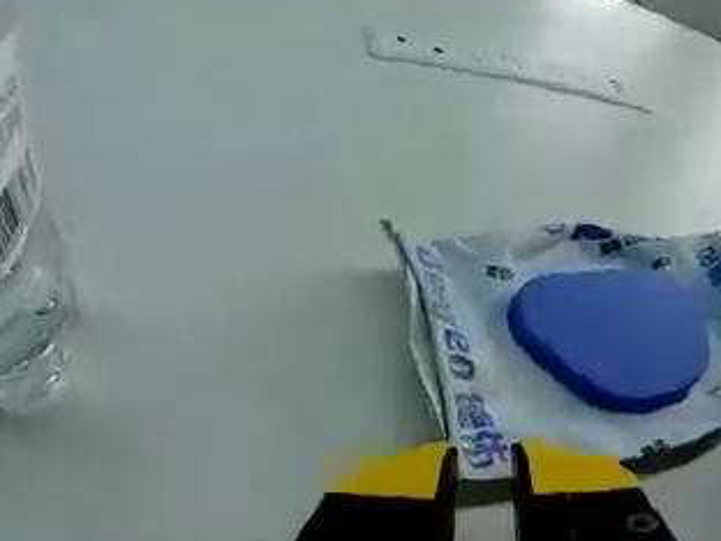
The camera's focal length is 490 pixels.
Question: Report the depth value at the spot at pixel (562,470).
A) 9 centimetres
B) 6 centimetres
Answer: A

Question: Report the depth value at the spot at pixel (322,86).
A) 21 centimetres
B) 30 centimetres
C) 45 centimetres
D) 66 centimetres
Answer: B

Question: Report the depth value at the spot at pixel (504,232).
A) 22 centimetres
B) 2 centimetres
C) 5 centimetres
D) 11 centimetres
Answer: A

